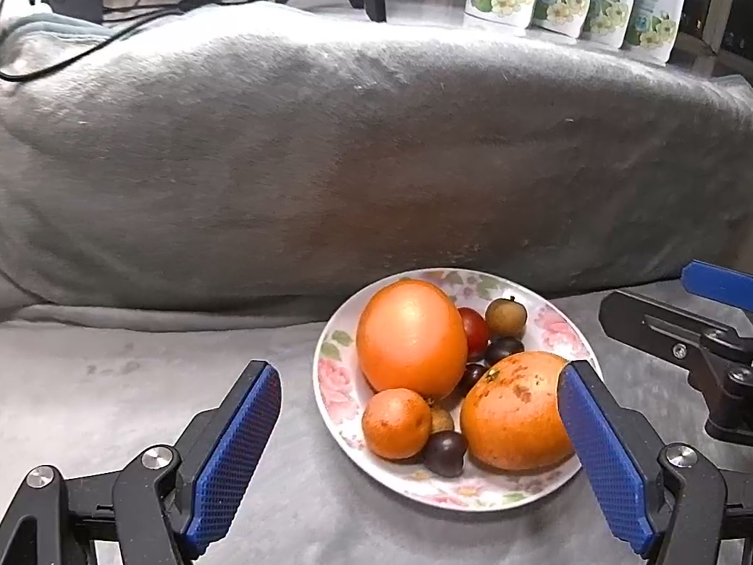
For a two-finger grasp, how wide is the small orange fruit @ (397,419)?
A: 3.5 centimeters
B: 2.4 centimeters
-> A: 3.5 centimeters
Depth reading at the small orange fruit @ (397,419)?
A: 11.4 centimeters
B: 20.7 centimeters
-> B: 20.7 centimeters
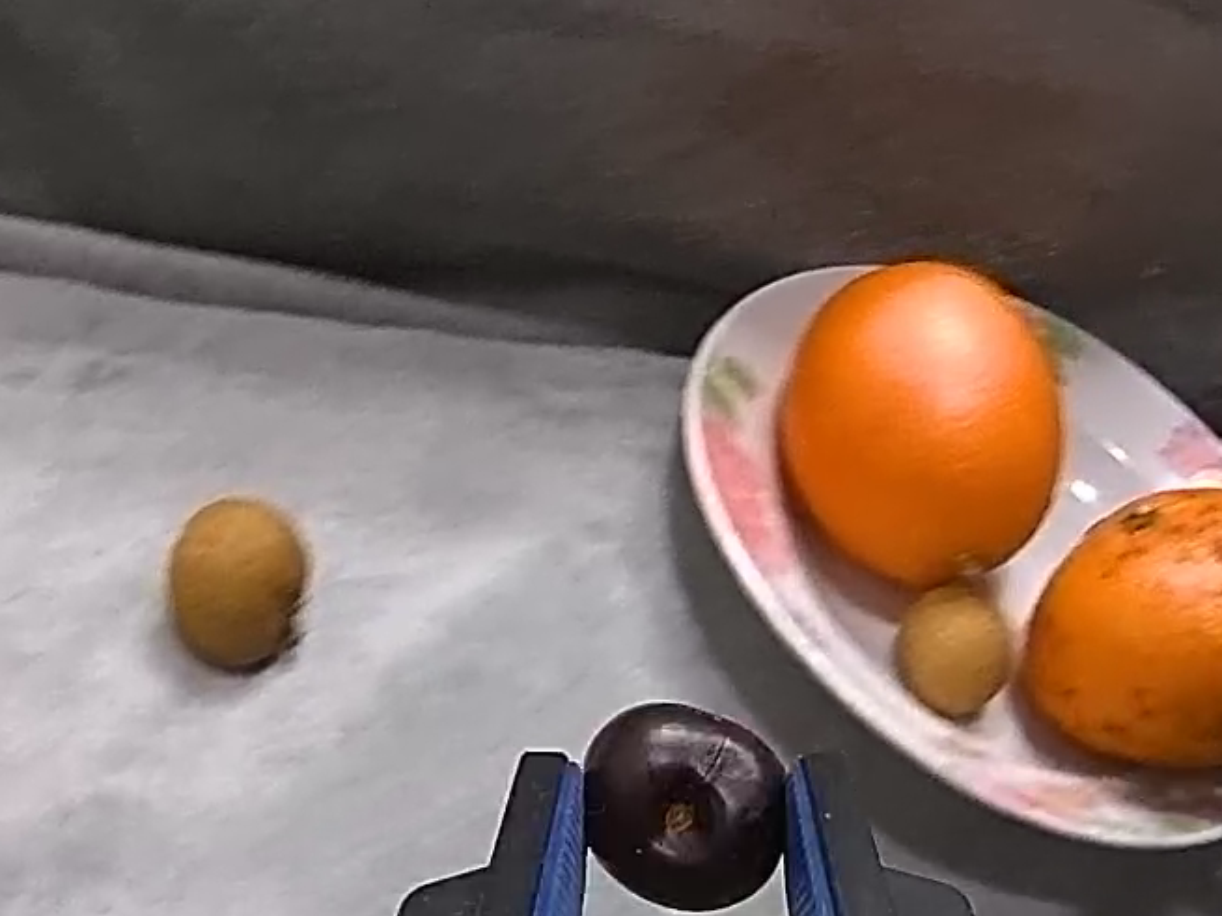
For a two-finger grasp, how wide is the small orange citrus @ (918,402)?
A: 1.6 centimeters
B: 6.4 centimeters
C: 3.2 centimeters
D: 0.8 centimeters
-> B: 6.4 centimeters
Depth reading at the small orange citrus @ (918,402)?
A: 181.0 centimeters
B: 46.9 centimeters
C: 23.8 centimeters
D: 92.1 centimeters
-> C: 23.8 centimeters
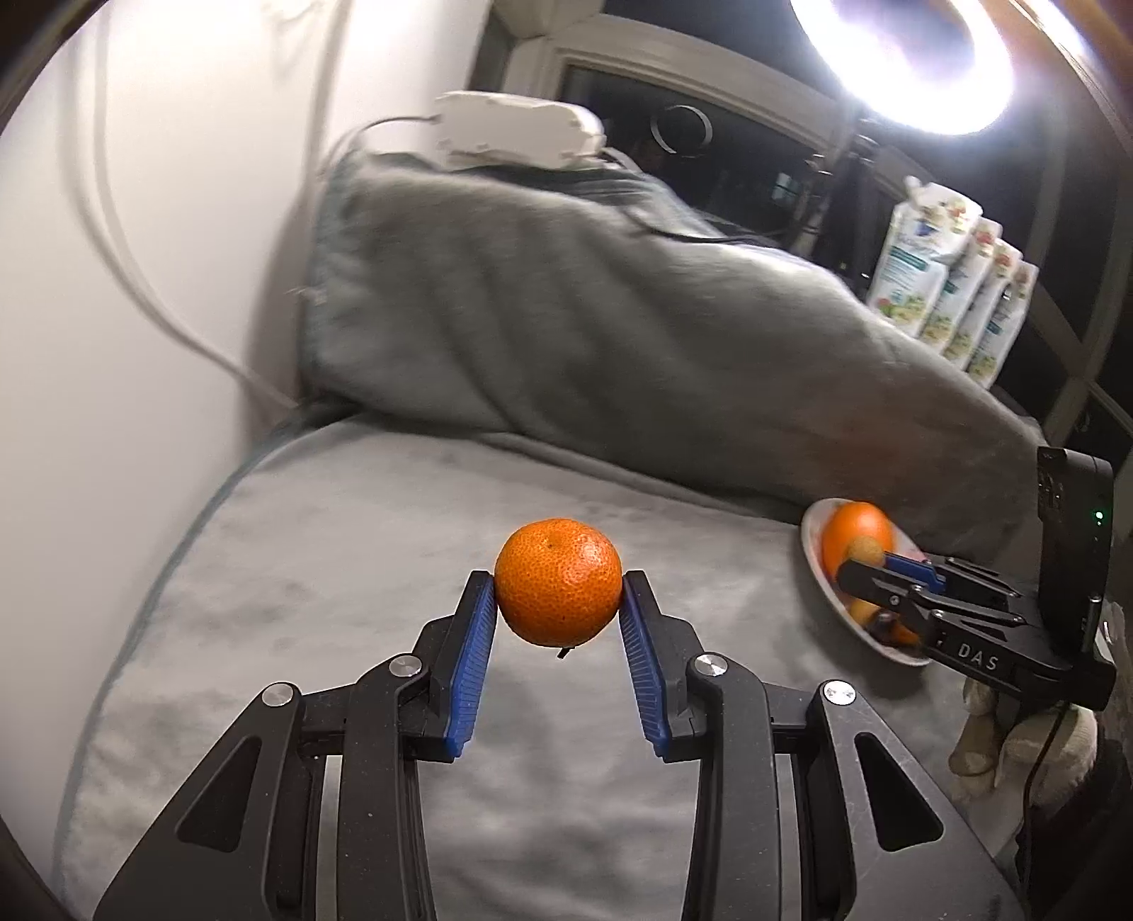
For a two-finger grasp, how wide is the orange @ (556,570)?
A: 6.1 centimeters
B: 3.3 centimeters
-> B: 3.3 centimeters
Depth reading at the orange @ (556,570)?
A: 6.4 centimeters
B: 10.6 centimeters
-> B: 10.6 centimeters
